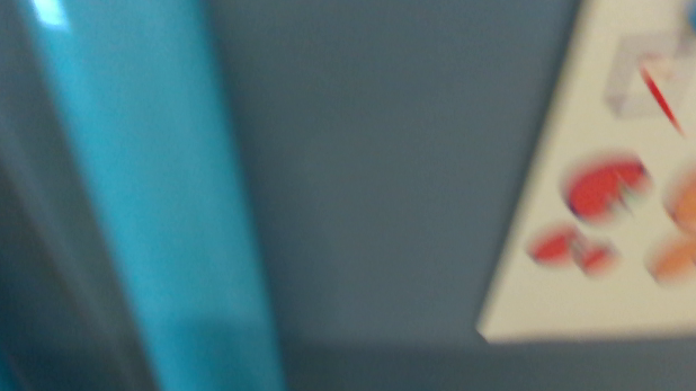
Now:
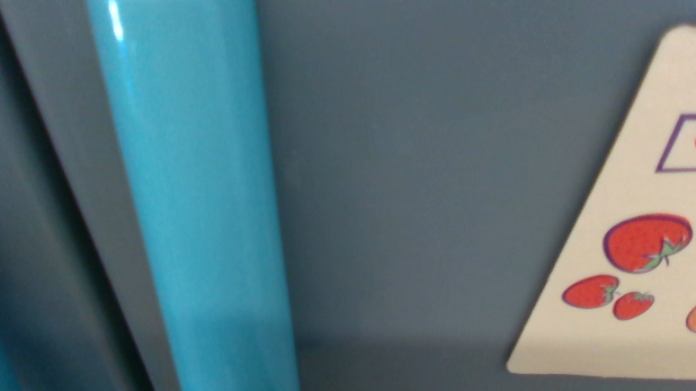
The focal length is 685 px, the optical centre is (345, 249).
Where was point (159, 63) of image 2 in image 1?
out of view
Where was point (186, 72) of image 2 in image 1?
out of view
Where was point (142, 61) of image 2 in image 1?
out of view
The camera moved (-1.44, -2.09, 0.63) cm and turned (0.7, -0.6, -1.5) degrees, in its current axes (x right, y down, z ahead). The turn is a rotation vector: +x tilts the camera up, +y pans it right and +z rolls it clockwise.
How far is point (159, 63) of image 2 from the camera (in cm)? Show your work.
In image 1: out of view, so can't triangulate
Depth ~ 10.2 cm
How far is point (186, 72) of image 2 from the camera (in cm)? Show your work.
In image 1: out of view, so can't triangulate
Depth ~ 10.3 cm
